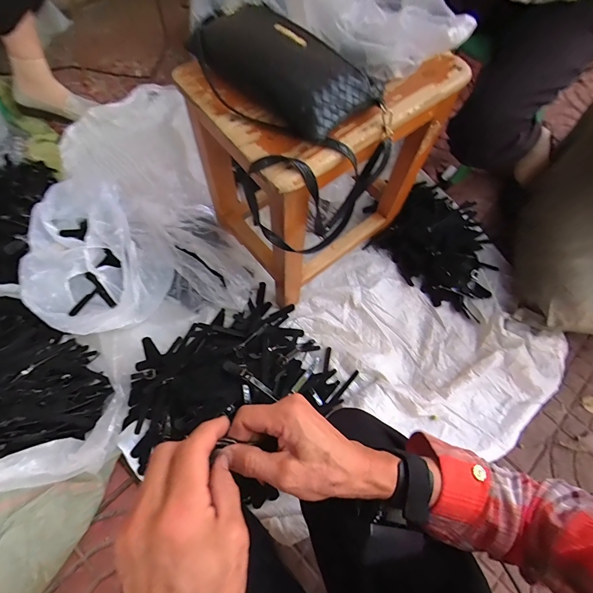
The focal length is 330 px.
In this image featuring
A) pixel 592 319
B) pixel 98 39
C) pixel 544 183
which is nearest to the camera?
pixel 592 319

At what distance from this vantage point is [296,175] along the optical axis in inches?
13.86

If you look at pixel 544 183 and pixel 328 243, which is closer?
pixel 328 243

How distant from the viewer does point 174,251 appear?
613mm

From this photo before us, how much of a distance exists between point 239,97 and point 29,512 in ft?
2.14

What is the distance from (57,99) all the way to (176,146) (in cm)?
32.3

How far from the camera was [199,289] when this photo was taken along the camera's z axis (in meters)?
0.62

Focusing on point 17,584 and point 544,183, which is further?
point 544,183

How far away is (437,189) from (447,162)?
0.13m

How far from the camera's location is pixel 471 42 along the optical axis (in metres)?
0.69

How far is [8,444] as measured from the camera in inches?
19.73

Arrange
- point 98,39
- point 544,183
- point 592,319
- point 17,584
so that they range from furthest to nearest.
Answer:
point 98,39, point 544,183, point 592,319, point 17,584

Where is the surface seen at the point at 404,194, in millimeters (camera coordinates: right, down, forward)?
(208, -196, 632)

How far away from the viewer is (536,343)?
2.225 feet

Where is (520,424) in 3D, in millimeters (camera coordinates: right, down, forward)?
(420, 239, 616)

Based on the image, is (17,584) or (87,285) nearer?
(17,584)

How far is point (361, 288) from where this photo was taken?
701mm

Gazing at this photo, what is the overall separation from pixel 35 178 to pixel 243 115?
24.88 inches

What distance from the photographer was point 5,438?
0.50 metres

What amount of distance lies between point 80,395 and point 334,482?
1.734ft

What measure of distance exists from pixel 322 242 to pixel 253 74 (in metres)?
0.22

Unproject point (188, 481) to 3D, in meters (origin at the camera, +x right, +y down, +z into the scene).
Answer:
(-0.059, 0.101, 0.179)

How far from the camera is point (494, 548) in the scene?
28.9 cm
